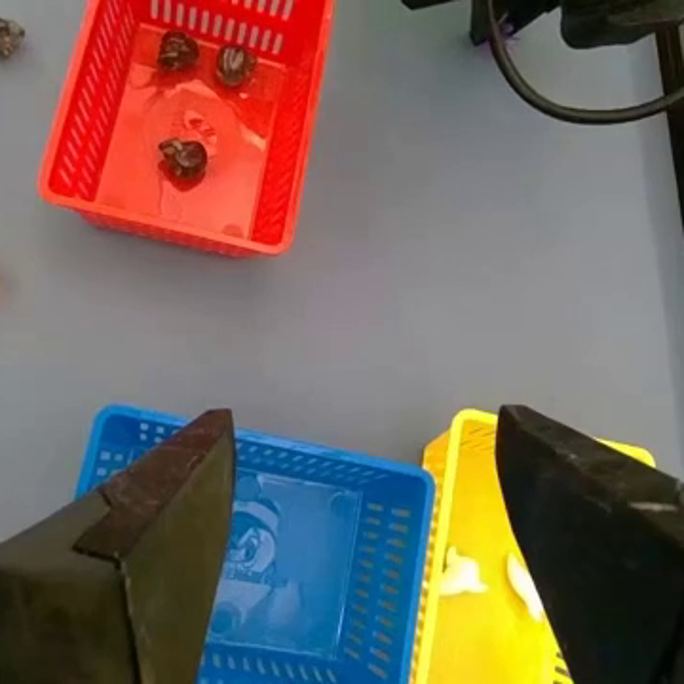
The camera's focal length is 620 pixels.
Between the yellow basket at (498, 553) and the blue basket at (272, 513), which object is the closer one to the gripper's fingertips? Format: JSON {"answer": "blue basket"}
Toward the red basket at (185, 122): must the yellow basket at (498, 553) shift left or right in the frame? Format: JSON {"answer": "left"}
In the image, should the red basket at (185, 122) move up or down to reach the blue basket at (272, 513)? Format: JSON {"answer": "down"}
